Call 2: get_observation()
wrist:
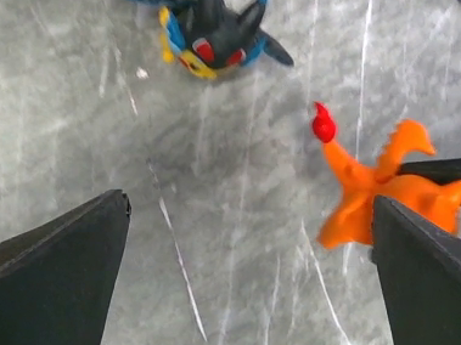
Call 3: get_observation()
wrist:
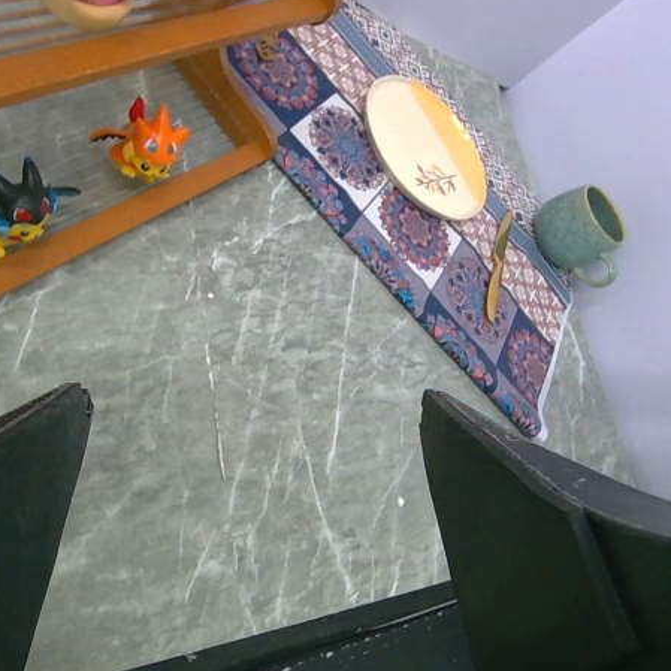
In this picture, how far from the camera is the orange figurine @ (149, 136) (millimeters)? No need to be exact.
401
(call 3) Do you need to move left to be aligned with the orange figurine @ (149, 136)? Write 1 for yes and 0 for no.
1
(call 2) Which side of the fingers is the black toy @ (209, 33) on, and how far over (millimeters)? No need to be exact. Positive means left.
+20
